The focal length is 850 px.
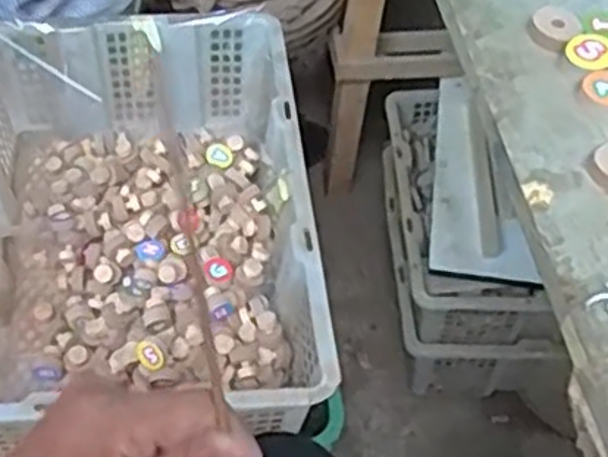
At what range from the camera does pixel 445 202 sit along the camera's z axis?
1069 mm

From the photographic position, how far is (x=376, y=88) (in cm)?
119.6

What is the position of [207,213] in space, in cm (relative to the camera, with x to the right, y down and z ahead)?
(-10.8, -1.7, 95.1)

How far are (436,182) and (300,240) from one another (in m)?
0.359

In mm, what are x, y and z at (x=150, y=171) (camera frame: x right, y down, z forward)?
(-180, -67, 981)

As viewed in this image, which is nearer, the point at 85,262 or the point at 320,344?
the point at 320,344

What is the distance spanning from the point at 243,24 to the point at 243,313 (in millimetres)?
341

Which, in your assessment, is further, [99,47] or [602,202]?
[99,47]

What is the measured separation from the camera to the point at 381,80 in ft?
3.888

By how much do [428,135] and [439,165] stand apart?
78mm

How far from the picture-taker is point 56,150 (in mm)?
1015

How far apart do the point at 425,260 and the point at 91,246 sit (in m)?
0.395

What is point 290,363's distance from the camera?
848mm

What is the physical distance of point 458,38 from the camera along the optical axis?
535mm

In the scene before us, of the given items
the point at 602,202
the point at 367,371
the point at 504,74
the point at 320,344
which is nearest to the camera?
the point at 602,202

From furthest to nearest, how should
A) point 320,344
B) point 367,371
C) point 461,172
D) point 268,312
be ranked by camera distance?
1. point 367,371
2. point 461,172
3. point 268,312
4. point 320,344

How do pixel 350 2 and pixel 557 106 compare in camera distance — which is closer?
pixel 557 106

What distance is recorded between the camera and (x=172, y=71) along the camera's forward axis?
1.008 m

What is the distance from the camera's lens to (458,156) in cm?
109.3

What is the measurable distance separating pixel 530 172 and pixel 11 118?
2.533ft

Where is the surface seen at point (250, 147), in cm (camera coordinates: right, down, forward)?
(-6.4, -9.6, 100.2)

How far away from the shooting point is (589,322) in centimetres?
42.2

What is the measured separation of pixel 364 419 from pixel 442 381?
12.0cm
